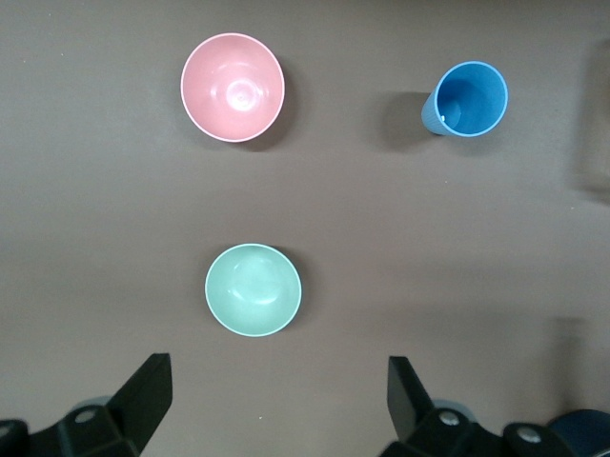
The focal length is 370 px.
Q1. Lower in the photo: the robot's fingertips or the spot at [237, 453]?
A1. the spot at [237, 453]

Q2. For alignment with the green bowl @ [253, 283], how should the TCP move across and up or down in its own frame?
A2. 2.7 in to the left and 2.7 in down

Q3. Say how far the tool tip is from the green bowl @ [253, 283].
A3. 16.0 in

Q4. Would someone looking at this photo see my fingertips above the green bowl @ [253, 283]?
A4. no

